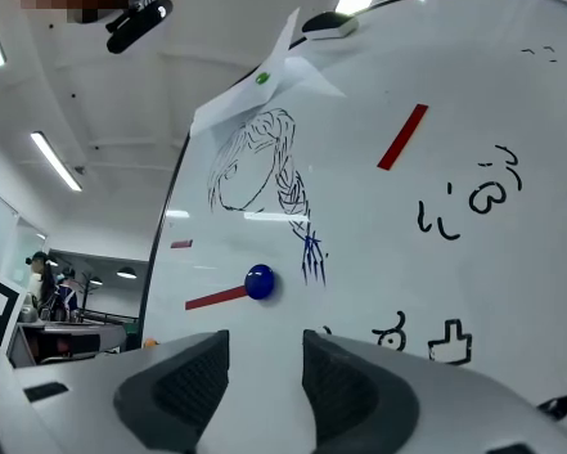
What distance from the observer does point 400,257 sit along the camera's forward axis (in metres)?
0.113

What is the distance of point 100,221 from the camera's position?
9.273 feet

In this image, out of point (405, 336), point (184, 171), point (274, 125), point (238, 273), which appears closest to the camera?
point (405, 336)

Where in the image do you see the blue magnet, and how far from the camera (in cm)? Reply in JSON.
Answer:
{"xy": [259, 283], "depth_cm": 14.9}

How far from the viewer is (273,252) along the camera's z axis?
0.167m

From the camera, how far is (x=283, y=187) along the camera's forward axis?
0.192 metres

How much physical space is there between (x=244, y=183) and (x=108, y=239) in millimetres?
4237

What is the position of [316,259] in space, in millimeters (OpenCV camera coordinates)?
(25, 24, 143)

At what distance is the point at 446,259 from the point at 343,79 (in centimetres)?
23.7

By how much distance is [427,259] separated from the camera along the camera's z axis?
0.103 meters

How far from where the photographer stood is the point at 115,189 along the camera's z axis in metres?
2.937

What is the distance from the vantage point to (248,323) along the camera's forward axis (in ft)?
0.497

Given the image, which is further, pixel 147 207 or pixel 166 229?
pixel 147 207

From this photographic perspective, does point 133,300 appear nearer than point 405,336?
No

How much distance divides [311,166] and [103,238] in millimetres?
4380

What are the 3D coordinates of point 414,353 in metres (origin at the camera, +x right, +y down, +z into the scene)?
(0.075, 0.069, 0.086)

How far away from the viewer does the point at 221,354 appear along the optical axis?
9.2 cm

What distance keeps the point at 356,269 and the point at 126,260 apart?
4.323m
